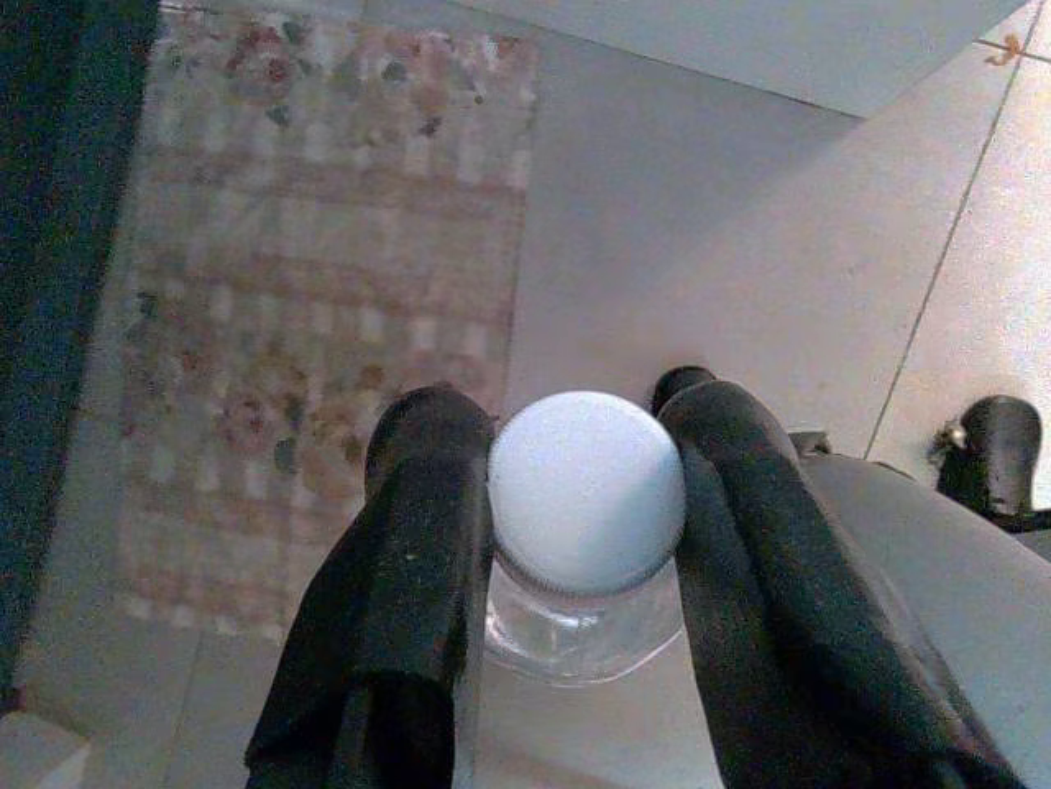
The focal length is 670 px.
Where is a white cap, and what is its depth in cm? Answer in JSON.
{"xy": [585, 469], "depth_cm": 8.4}
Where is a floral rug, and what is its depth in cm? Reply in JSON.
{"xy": [325, 201], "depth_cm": 66.0}
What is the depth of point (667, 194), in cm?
63.5
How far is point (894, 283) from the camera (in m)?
0.628
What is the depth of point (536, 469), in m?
0.084
